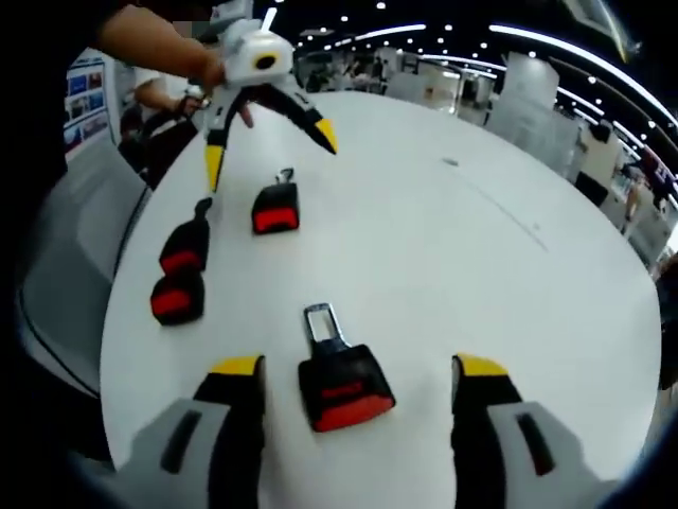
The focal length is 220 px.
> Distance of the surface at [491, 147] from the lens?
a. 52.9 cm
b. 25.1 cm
a
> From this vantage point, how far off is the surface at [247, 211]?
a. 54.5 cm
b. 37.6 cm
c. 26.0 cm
c
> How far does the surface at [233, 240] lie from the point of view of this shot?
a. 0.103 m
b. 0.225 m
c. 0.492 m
b
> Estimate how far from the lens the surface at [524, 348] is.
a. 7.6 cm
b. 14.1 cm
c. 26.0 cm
b
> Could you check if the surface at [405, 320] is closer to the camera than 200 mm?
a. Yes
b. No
a
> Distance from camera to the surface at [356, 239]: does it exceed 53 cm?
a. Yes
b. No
b
